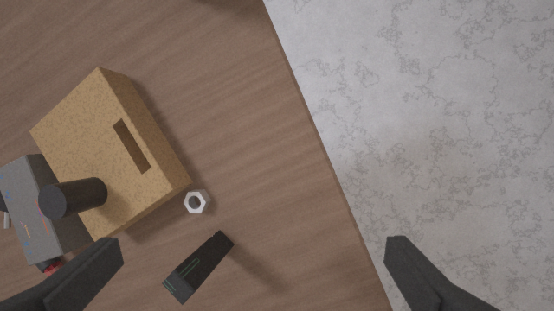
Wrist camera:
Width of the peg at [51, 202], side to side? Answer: roughly 1 inch
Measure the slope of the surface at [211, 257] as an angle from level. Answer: roughly 90 deg
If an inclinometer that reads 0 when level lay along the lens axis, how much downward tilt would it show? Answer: roughly 77 deg
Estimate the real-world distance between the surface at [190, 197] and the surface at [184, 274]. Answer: roughly 2 inches
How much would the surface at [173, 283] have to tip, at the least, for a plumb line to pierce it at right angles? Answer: roughly 0 deg
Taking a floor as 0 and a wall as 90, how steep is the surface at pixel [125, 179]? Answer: roughly 0 deg
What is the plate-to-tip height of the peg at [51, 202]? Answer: roughly 1 inch
